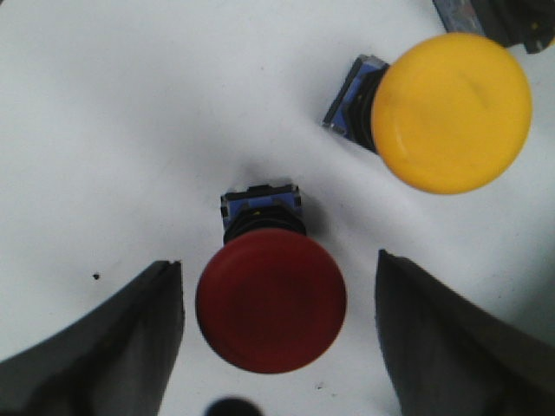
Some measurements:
Q1. From the camera's point of view, how much farther is the spot at pixel (119, 282) than the spot at pixel (101, 312)? Roughly is fine.
A1. 96 mm

Q2. depth of the spot at pixel (94, 230)
Roughly is fine.
A2. 178 mm

Q3. In this picture, how far from the camera is the spot at pixel (79, 378)? Roughly is fine.
A3. 65 mm

Q4. Compute the depth of the spot at pixel (316, 113) in camera coordinates. Roughly is fine.
A4. 174 mm

Q5. In this picture, how far from the camera is the spot at pixel (386, 107)? Roughly is fine.
A5. 101 mm

Q6. How far does the camera sit from the spot at pixel (228, 19)? Roughly is fine.
A6. 166 mm

